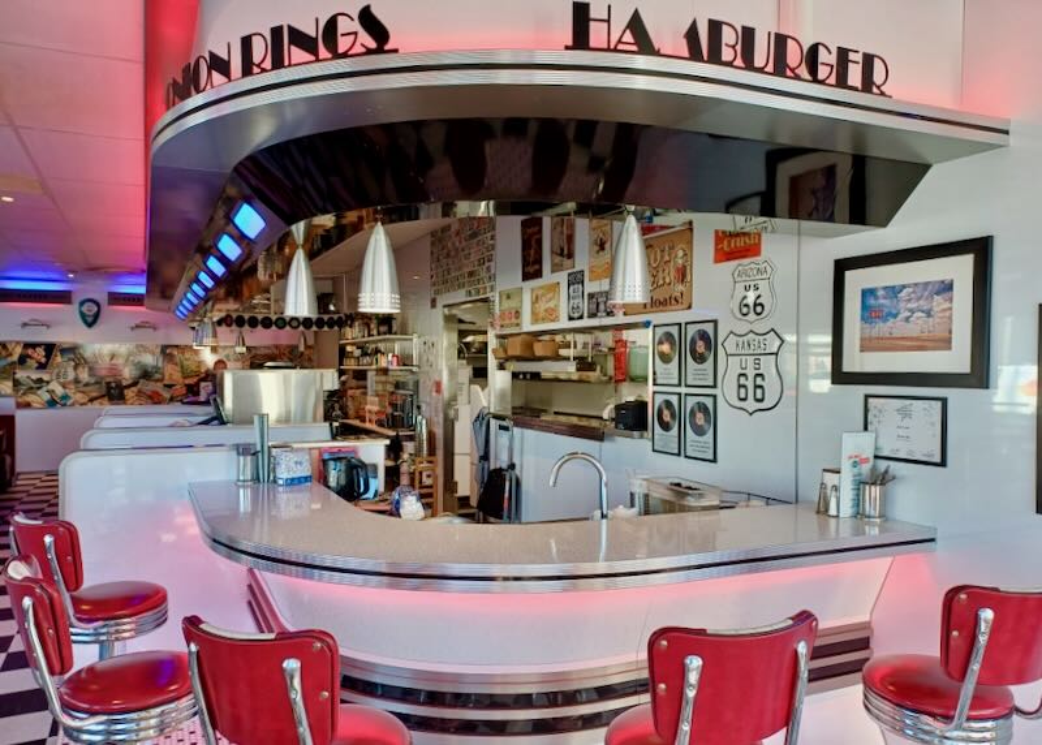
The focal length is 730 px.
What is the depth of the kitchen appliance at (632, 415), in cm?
477.7
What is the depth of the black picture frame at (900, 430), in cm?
282.2
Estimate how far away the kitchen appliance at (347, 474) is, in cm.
384.8
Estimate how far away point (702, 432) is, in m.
4.102
